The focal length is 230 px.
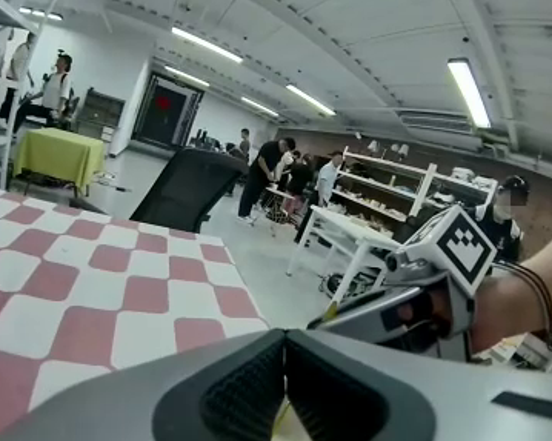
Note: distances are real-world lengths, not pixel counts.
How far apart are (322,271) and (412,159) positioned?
2.83 metres

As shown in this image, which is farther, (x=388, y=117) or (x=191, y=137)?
(x=191, y=137)

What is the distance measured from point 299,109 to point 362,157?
1741 mm

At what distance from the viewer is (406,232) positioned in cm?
297.0

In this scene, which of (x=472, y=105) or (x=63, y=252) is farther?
(x=472, y=105)

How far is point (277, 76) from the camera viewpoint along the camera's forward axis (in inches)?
163.77

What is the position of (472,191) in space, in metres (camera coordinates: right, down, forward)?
(2.792, -0.409, 2.716)

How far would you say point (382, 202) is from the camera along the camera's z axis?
4.13 metres

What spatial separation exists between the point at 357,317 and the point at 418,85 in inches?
149.84

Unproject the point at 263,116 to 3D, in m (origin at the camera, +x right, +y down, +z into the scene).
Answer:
(-0.261, -2.233, 4.697)

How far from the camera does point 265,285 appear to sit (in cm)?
216.7

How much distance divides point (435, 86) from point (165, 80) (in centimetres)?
481.4

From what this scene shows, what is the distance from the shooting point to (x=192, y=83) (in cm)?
431.7

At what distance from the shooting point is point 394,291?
8.32 inches

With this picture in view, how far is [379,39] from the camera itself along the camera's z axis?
7.211ft

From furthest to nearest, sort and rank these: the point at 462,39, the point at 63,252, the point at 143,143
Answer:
the point at 143,143, the point at 462,39, the point at 63,252

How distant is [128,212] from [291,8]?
10.133 ft

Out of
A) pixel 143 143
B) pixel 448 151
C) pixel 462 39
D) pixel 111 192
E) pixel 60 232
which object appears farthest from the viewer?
pixel 143 143

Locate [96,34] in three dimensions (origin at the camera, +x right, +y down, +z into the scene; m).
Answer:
(-3.578, -3.706, 3.160)

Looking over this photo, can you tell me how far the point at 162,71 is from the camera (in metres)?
4.13

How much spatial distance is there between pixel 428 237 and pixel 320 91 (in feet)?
16.18

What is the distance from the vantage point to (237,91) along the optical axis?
14.870 ft

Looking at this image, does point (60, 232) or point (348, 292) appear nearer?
point (60, 232)
